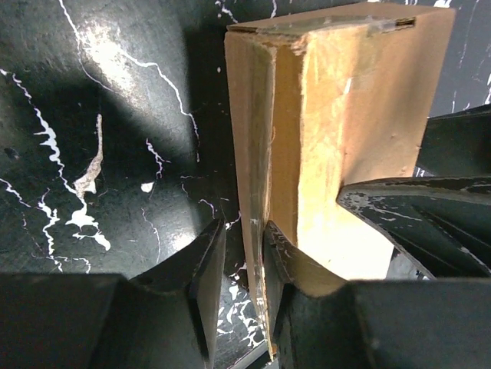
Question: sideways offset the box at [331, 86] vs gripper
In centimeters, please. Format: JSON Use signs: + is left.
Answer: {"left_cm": -3.3}

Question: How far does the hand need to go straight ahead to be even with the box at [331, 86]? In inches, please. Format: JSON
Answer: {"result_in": 0.7}

